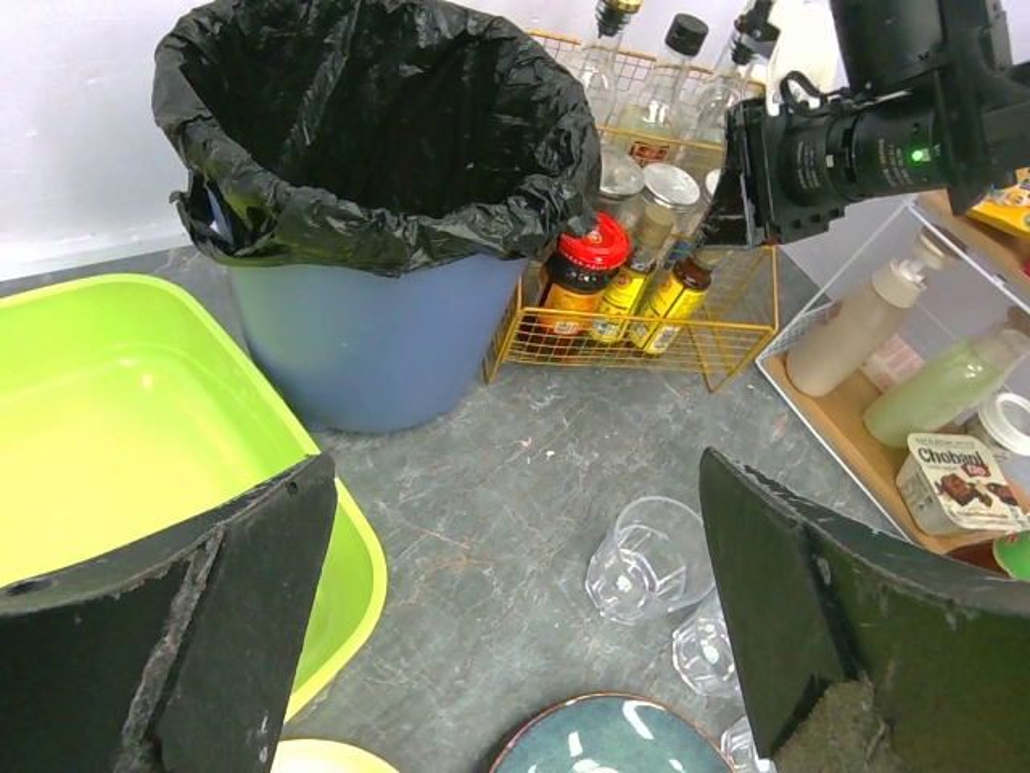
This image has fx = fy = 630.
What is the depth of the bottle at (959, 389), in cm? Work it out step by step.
Real size ≈ 5.8 cm
Endpoints: (937, 358), (972, 406)
Size in pixels = √((972 - 937)² + (406 - 358)²) = 59 px
Distance from the camera = focal length · real size / size in pixels = 630 · 5.8 / 59 = 61.9 cm
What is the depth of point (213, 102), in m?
0.39
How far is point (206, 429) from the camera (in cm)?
51.4
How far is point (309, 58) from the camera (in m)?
0.45
